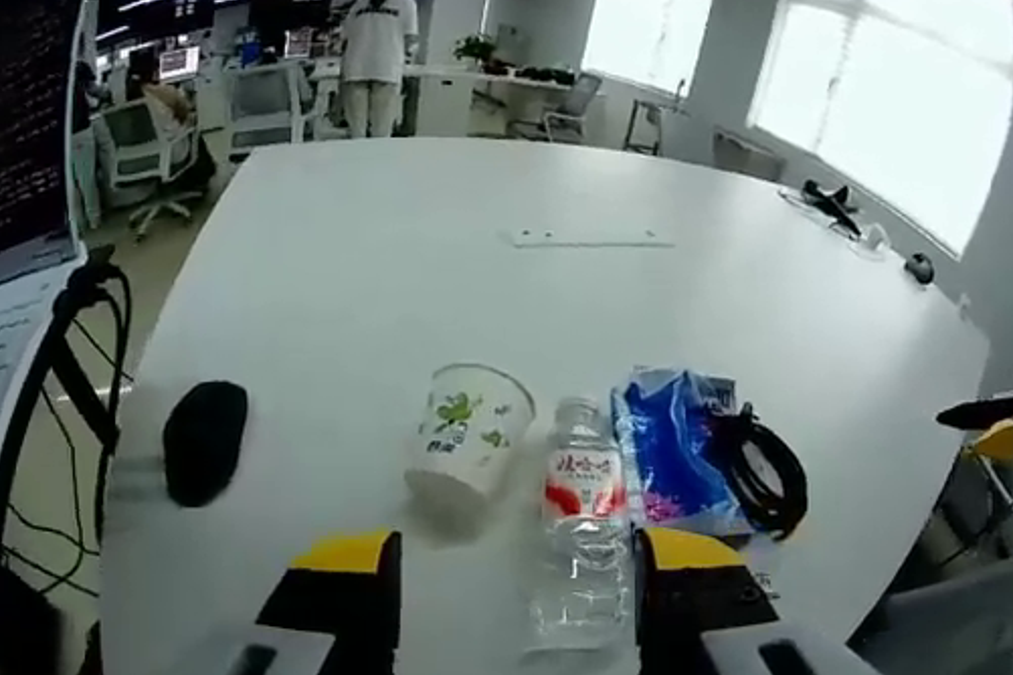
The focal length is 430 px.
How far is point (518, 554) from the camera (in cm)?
24.4
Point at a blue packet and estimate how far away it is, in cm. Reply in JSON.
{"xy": [664, 409], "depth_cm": 31.4}
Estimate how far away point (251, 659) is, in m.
0.047
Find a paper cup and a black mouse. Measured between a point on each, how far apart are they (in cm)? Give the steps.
Paper cup: pixel (480, 411), depth ≈ 25.2 cm
Black mouse: pixel (207, 421), depth ≈ 24.3 cm
Offset across the image ≈ 20.1 cm
Depth offset = 25.2 - 24.3 = 0.9 cm
Straight-line distance = √(offset across the image² + depth offset²) = √(20.1² + 0.9²) = 20.1 cm
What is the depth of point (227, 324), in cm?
35.3
